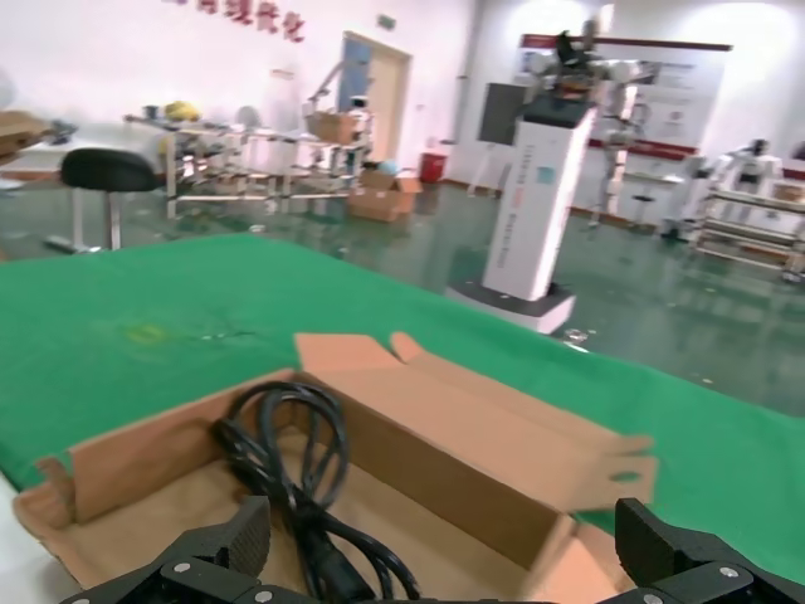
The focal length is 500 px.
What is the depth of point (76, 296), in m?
0.597
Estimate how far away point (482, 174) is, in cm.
717.3
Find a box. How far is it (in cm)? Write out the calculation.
Position in the image: (333, 128)
Edges: (308, 126), (353, 130)
Size in pixels = √((353 − 308)² + (130 − 126)²) = 45 px
Real size ≈ 48.8 cm
Depth = focal length × real size ÷ size in pixels = 500 × 48.8 ÷ 45 = 542.2 cm
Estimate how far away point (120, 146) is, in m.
4.304
